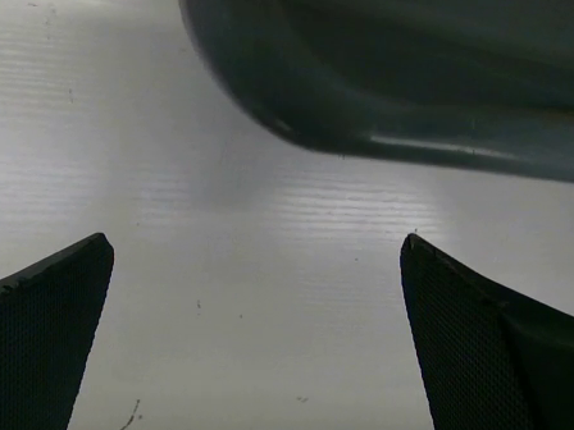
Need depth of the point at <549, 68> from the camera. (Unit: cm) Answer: 29.6 centimetres
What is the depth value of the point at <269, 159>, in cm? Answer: 28.2 centimetres
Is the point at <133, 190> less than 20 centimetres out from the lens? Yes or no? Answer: no
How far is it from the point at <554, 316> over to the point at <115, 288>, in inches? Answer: 10.1 inches
